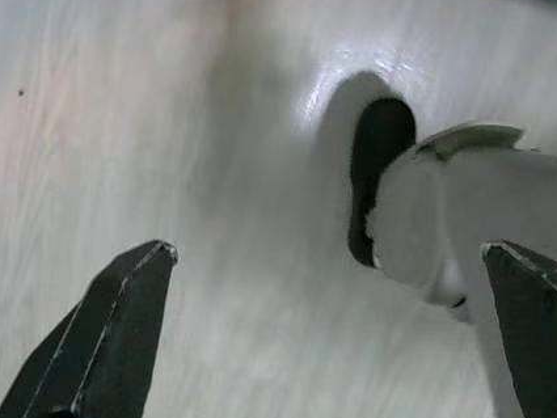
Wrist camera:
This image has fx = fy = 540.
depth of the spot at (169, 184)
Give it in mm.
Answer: 617mm
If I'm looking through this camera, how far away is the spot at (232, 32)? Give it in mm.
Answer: 569mm
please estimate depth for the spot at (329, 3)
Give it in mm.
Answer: 555mm
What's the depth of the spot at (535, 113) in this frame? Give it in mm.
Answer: 567mm
